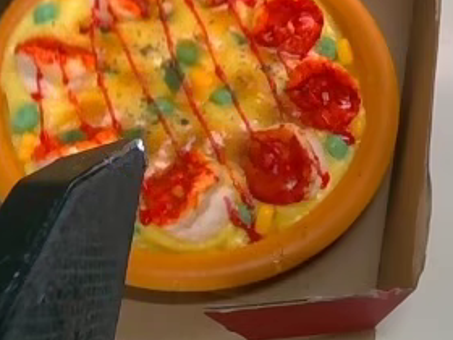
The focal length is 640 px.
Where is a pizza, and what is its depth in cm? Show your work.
Location: (191, 49)
Endpoints: (10, 129), (354, 69)
Size in pixels = sqrt((354 - 10)^2 + (129 - 69)^2) = 349 px
Real size: about 13.5 cm
Distance from the camera = focal length * real size / size in pixels = 640 * 13.5 / 349 = 24.8 cm
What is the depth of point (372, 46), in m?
0.27
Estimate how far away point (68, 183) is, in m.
0.08
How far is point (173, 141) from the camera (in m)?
0.24
